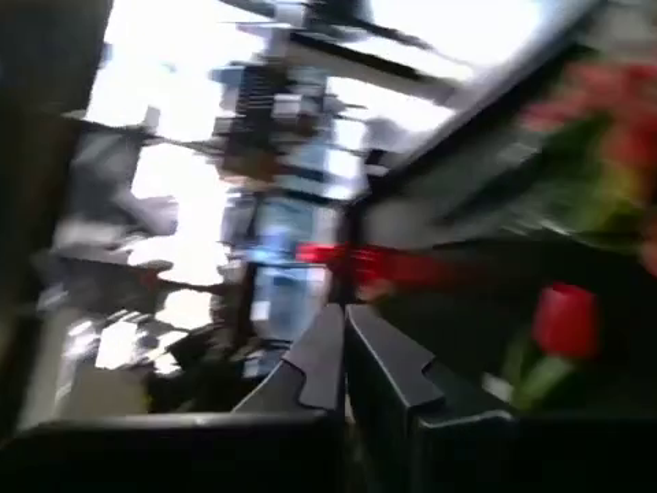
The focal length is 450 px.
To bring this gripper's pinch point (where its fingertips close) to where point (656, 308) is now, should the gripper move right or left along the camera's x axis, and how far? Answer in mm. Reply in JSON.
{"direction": "right", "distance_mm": 182}

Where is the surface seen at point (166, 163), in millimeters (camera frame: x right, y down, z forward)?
(-1105, -563, 2969)

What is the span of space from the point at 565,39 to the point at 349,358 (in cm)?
38.8

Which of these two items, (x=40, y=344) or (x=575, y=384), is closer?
(x=575, y=384)

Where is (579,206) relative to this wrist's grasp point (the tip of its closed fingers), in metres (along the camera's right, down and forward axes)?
(0.161, -0.046, 0.192)

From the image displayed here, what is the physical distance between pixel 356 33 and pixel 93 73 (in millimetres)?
1850

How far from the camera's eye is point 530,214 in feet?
1.192

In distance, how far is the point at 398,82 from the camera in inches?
103.00

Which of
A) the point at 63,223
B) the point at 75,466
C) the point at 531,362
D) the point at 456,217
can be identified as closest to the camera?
the point at 75,466

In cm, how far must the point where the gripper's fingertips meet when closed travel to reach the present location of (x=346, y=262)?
54.5

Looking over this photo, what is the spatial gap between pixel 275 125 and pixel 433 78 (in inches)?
37.30

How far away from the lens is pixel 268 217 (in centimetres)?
292.1

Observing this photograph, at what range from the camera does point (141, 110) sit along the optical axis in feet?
9.666

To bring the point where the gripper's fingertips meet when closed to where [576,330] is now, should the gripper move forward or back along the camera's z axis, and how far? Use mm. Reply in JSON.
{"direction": "forward", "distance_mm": 173}

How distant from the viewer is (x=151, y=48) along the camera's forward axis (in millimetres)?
2915

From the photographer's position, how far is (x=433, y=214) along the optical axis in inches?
20.60

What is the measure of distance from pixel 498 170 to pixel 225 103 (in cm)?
246.1

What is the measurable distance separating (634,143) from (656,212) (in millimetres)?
41

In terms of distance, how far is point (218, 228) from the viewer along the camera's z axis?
3041 mm

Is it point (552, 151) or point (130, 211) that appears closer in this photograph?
point (552, 151)

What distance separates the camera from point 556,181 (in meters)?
0.330

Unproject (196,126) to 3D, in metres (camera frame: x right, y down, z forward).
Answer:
(-0.914, -0.827, 3.024)

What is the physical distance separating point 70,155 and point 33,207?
43.4cm

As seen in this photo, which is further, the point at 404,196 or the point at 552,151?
the point at 404,196

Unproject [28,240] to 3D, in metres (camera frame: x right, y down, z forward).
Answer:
(-2.047, -0.042, 2.914)

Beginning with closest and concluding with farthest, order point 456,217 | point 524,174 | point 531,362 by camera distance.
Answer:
point 531,362, point 524,174, point 456,217

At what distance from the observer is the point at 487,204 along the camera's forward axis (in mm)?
428
